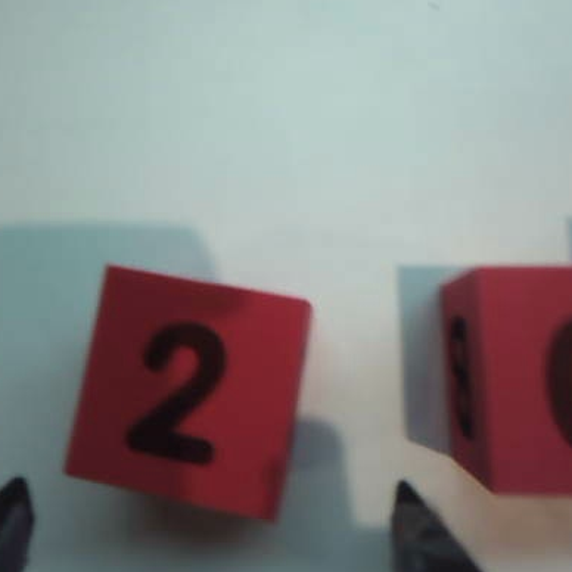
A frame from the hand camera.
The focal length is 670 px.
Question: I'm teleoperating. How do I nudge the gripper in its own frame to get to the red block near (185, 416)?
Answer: 0.5in to the left, 1.3in down, 2.1in forward.

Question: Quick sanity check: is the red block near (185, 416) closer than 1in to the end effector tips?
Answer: No.

